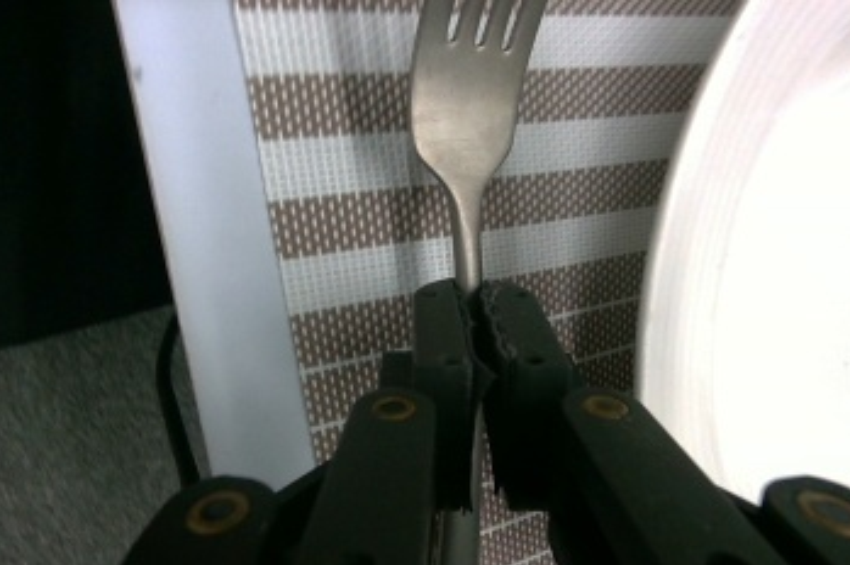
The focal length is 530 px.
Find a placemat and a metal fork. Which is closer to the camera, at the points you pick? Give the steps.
Placemat: pixel (349, 220), depth ≈ 10.6 cm
Metal fork: pixel (471, 98), depth ≈ 8.5 cm
Depths: 8.5 < 10.6
Closer: metal fork
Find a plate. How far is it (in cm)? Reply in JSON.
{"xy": [824, 244], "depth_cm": 15.1}
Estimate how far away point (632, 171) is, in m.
0.13
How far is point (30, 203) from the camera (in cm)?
18.3
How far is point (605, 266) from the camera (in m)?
0.13
